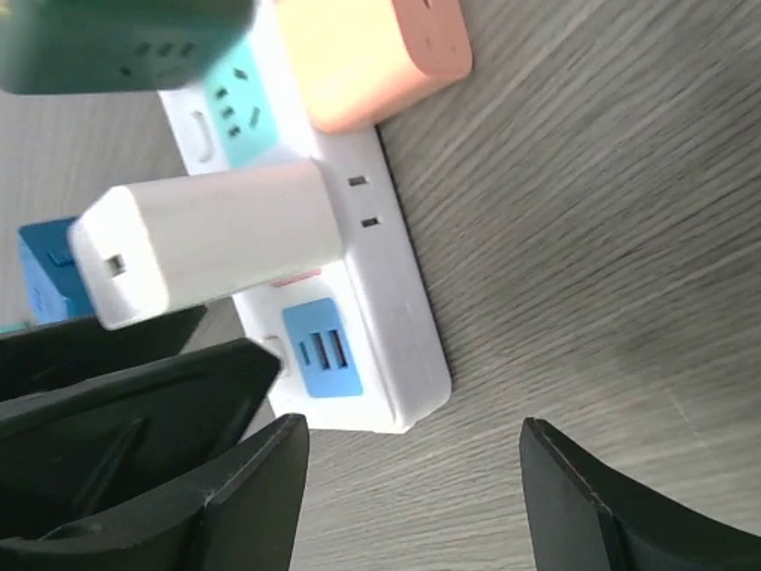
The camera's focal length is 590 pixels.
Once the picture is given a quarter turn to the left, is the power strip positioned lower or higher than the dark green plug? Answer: Higher
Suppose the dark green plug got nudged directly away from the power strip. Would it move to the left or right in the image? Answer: Left
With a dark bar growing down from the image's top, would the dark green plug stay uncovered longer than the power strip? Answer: No
